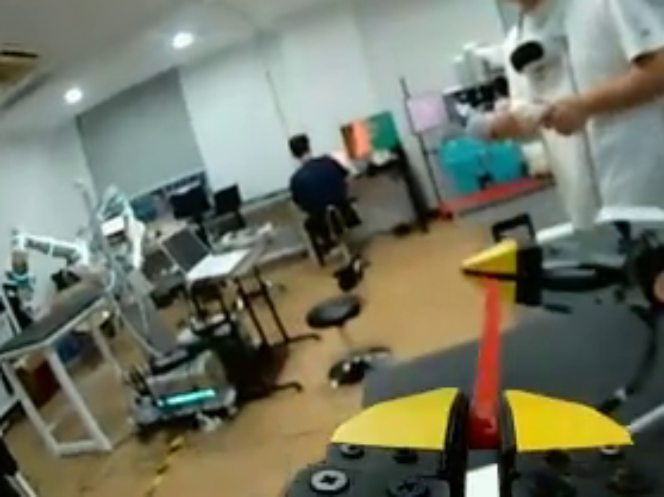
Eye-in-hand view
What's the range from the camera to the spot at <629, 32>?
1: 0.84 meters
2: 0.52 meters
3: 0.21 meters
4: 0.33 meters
1
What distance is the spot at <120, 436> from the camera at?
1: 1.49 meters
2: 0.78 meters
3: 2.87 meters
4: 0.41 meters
3
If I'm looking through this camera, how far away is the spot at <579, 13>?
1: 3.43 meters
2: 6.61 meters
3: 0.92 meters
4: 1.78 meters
3
